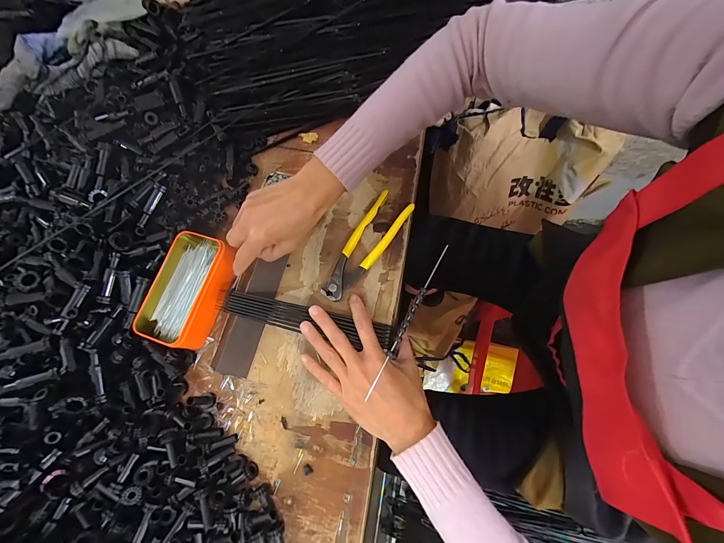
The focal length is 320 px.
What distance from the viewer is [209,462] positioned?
0.358m

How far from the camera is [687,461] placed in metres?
0.197

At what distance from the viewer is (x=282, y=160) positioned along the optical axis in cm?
49.0

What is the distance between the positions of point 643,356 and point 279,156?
488mm

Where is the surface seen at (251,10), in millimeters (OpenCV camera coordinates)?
(-172, -403, 489)

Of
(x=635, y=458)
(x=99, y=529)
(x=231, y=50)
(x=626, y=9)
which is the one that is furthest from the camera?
(x=231, y=50)

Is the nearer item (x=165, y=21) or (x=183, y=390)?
(x=183, y=390)

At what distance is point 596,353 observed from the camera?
25.4 centimetres

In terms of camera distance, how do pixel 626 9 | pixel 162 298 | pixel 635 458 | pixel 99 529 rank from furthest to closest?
pixel 162 298 > pixel 99 529 > pixel 626 9 > pixel 635 458

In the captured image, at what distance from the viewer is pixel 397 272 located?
412 millimetres

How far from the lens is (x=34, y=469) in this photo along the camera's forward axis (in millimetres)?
340

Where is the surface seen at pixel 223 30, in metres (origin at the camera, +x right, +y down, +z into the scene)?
(-0.218, -0.379, 0.499)

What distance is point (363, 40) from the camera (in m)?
0.469

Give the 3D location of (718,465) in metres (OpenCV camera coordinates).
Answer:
(0.206, 0.112, 0.182)

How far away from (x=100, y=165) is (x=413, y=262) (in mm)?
469

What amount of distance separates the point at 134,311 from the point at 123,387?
0.096 metres

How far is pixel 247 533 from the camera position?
0.332m

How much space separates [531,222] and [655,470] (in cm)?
71.7

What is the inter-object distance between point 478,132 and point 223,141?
1.716ft

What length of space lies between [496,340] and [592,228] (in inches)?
20.67

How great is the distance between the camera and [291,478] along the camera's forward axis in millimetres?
358

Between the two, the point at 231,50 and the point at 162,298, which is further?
the point at 231,50

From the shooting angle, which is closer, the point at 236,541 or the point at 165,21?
the point at 236,541
